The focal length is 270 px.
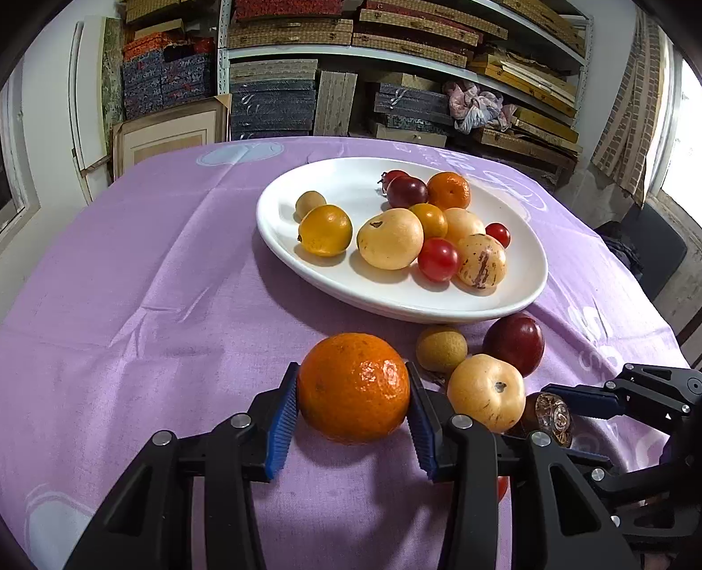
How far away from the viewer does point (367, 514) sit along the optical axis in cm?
9.0

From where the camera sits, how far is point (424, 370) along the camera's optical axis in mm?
148

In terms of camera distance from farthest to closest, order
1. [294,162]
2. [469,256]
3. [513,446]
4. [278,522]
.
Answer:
[294,162] → [469,256] → [278,522] → [513,446]

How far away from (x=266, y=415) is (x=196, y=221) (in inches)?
9.49

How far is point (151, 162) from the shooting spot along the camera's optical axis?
0.426m

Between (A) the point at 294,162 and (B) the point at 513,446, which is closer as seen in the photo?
(B) the point at 513,446

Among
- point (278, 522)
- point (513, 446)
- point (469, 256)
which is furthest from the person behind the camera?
point (469, 256)

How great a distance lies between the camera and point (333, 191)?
281 millimetres

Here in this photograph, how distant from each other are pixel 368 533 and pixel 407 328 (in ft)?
0.406

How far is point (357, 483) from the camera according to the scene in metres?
0.101

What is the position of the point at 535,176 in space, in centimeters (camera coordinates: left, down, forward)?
(-102.7, -62.5, 119.2)

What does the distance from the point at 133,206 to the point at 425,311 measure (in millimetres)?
383

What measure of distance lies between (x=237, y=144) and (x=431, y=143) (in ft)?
3.330

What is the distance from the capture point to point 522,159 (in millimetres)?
1144

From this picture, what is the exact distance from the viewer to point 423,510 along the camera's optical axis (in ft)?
0.300

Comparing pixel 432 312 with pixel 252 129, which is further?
pixel 252 129

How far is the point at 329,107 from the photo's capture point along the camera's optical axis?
1.065 metres

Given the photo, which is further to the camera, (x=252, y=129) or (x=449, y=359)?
(x=252, y=129)

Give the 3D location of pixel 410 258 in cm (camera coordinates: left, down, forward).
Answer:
(-4.0, -1.8, 18.0)

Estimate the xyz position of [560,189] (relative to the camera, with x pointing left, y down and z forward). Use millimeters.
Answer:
(-1341, -638, 1308)

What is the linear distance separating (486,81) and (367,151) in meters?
1.081

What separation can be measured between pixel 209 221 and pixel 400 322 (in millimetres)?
209

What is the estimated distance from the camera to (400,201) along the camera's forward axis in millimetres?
251
